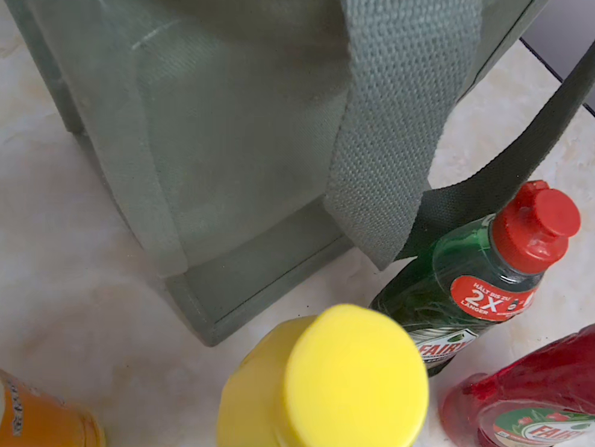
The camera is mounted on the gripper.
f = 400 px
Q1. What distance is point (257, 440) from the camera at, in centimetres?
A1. 9.6 cm

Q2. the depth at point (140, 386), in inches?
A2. 11.4 in

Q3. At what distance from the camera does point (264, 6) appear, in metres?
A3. 0.094 m

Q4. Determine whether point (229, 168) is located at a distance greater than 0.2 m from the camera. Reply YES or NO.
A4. NO

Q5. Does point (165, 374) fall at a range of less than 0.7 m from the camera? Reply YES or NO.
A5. YES

